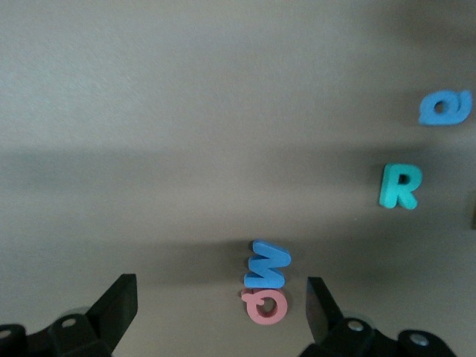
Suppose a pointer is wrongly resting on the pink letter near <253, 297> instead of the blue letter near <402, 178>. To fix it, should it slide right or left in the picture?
Right

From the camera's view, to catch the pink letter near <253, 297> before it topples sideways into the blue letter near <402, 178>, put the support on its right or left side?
Right

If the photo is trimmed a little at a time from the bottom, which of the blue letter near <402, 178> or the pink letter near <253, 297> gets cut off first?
The pink letter

